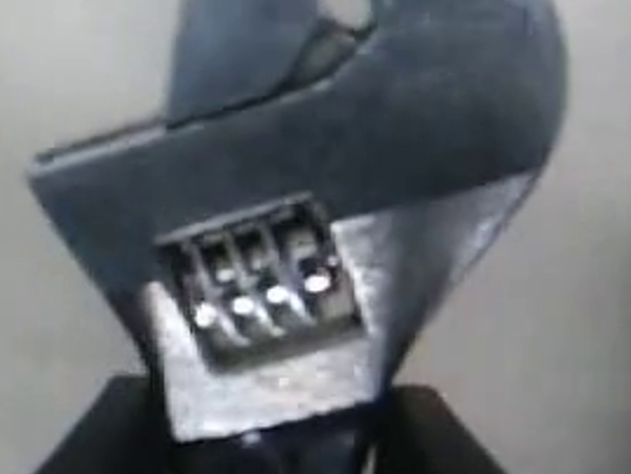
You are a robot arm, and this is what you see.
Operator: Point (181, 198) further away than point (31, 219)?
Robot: no
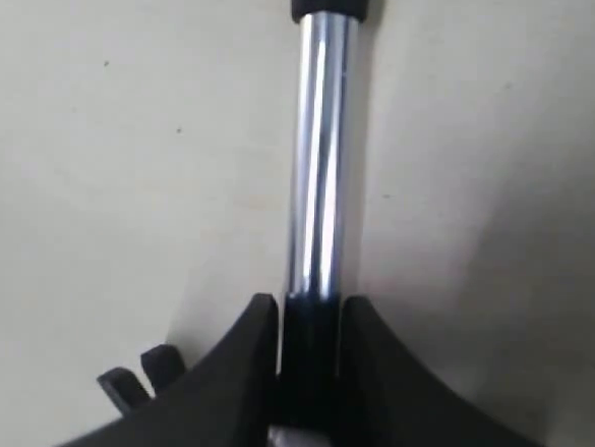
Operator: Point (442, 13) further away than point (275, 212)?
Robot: no
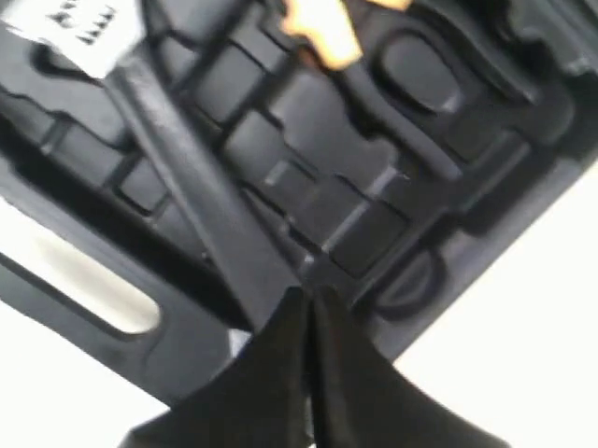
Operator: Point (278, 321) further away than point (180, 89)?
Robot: no
